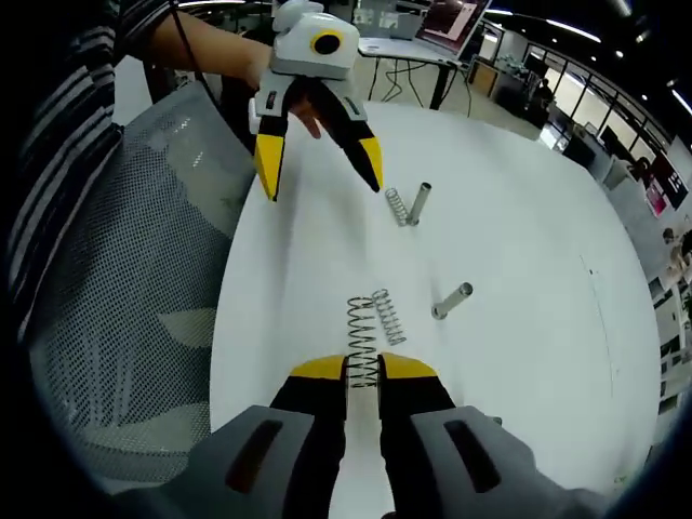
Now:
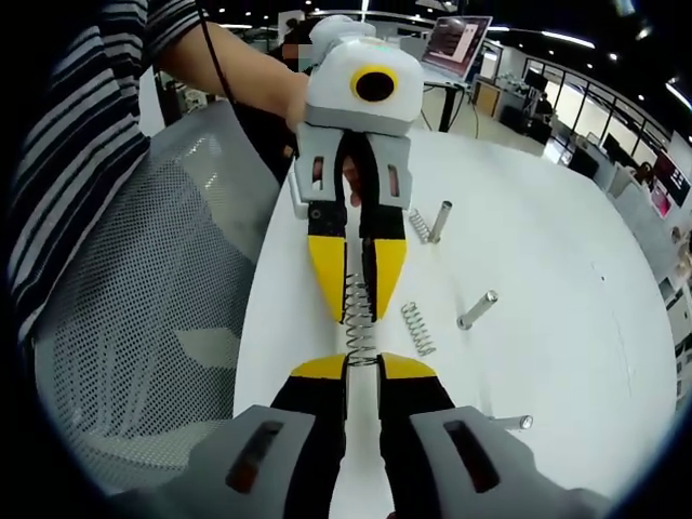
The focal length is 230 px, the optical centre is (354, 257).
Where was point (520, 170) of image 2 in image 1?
[511, 153]
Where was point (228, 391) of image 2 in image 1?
[207, 373]
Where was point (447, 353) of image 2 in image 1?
[420, 343]
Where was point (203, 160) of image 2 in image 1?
[179, 140]
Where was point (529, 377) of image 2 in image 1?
[502, 370]
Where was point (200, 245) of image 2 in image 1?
[176, 229]
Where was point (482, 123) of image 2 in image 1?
[476, 103]
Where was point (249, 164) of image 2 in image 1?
[226, 142]
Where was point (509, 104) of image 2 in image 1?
[507, 86]
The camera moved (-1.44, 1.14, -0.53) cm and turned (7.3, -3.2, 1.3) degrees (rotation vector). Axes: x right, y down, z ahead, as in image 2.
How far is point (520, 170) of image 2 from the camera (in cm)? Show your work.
Same point in image 1: (511, 153)
Lens distortion: too large to triangulate
Estimated depth ≈ 45.5 cm
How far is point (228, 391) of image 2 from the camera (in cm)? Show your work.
Same point in image 1: (207, 373)
Lens distortion: too large to triangulate
Estimated depth ≈ 19.0 cm
